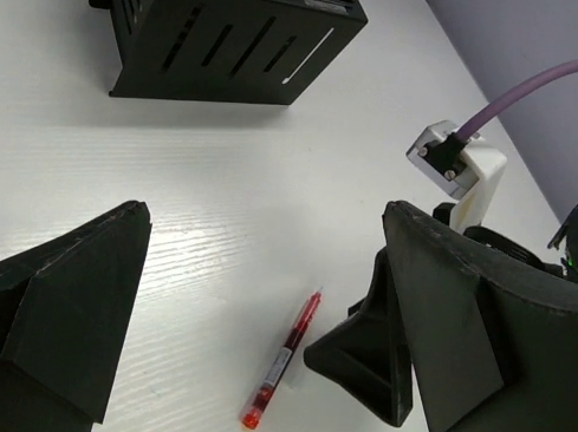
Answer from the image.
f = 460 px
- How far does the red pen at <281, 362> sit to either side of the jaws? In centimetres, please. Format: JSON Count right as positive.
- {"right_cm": 0.5}
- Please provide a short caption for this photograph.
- A robotic gripper is positioned above a pale work surface with a few objects on it.
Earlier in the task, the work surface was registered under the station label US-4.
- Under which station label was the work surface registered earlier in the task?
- The work surface was registered under the station label US-4.
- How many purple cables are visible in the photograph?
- One purple cable
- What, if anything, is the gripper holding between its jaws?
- Nothing
